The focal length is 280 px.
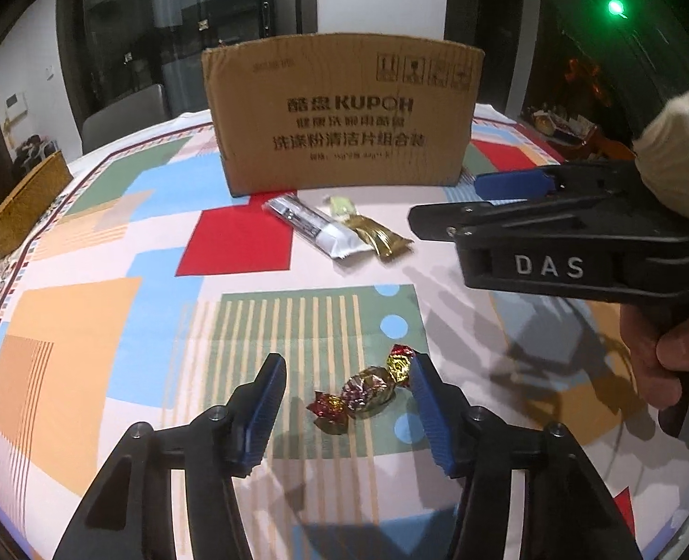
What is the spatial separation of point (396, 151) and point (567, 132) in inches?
94.81

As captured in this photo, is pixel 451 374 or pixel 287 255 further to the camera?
pixel 287 255

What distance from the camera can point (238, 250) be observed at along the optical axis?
8.39 inches

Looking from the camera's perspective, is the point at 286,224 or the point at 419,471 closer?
the point at 419,471

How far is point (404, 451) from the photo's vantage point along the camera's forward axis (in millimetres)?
122

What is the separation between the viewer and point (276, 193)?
259mm

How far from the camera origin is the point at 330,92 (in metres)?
0.19

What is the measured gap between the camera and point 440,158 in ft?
0.79

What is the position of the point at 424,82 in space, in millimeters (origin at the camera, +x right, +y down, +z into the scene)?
(64, -160, 182)

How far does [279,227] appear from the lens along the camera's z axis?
9.04 inches

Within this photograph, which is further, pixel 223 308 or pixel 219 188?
pixel 219 188

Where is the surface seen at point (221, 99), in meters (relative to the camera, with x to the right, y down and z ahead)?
(-0.099, -0.146, 0.179)

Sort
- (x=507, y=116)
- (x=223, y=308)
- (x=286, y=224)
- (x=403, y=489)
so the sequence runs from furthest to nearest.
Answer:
1. (x=507, y=116)
2. (x=286, y=224)
3. (x=223, y=308)
4. (x=403, y=489)

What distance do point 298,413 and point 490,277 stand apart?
114mm

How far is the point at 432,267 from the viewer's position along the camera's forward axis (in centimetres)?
20.0

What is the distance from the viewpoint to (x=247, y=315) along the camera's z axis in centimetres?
17.5

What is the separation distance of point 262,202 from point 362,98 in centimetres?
13.1

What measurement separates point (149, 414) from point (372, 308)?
6.25 inches

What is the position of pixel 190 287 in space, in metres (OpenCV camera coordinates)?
(-0.114, 0.005, 0.189)

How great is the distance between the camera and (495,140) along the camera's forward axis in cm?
39.0

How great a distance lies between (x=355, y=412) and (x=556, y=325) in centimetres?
15.9

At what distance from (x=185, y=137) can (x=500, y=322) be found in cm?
56.6

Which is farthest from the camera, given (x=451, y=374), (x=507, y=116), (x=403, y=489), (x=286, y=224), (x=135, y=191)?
(x=507, y=116)
